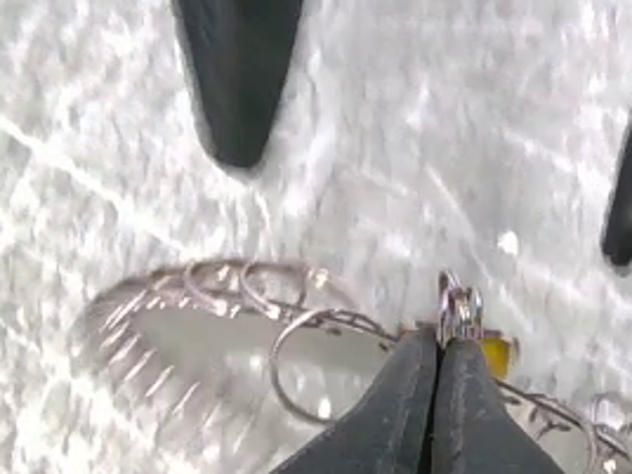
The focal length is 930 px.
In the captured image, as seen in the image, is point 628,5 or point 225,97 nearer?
point 225,97

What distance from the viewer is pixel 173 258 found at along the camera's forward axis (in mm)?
442

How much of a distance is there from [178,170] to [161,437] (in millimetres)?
129

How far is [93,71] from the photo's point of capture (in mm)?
501

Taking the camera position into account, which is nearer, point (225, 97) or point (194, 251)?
point (225, 97)

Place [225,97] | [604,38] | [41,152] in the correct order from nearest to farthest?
[225,97] → [604,38] → [41,152]

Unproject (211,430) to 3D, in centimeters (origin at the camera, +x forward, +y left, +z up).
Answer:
(40.0, 4.3, -8.1)

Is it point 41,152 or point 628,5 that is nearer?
point 628,5

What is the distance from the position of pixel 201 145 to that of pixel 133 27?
88 millimetres

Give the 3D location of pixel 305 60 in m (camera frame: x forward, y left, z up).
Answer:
(0.472, 0.004, 0.088)

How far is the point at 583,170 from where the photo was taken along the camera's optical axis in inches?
16.06

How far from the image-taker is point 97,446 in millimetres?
410

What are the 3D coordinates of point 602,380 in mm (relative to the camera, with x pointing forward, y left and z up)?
(365, -117, -59)

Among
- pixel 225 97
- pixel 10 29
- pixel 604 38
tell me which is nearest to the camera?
pixel 225 97

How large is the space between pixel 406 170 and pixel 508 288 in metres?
0.077

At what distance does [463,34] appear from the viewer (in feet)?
1.497

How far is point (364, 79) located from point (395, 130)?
0.115ft

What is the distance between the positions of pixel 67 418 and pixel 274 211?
12.7 centimetres

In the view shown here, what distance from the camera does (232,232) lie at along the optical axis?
1.441 feet

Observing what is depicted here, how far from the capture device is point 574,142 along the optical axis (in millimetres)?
415

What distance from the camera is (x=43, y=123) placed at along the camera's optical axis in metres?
0.493

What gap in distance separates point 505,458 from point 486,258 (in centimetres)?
31.5

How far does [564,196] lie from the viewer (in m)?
0.404
